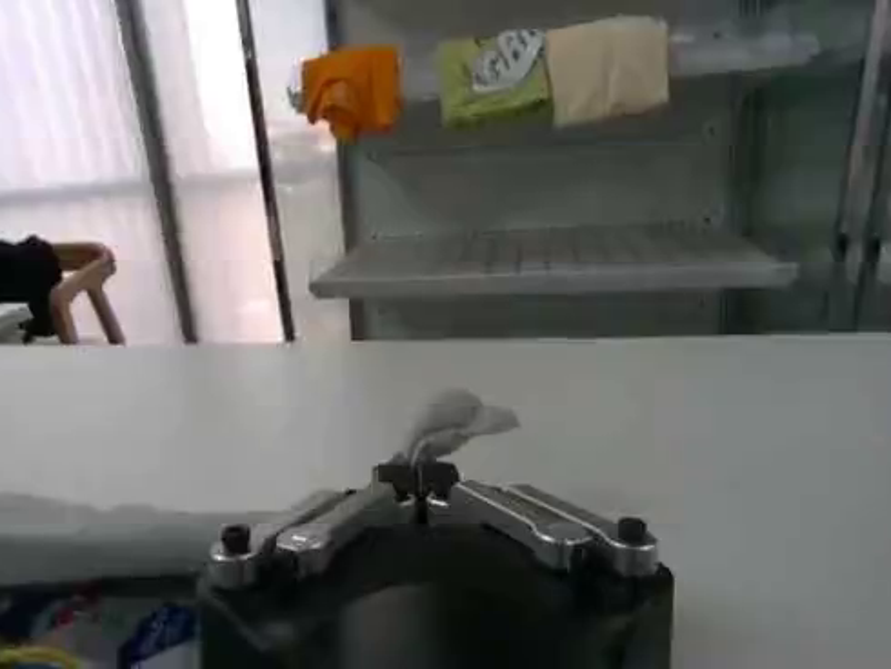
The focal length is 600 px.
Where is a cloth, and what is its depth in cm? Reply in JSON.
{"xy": [604, 55], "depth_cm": 99.9}
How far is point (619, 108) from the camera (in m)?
1.015
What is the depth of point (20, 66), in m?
1.906
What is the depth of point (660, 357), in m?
0.563
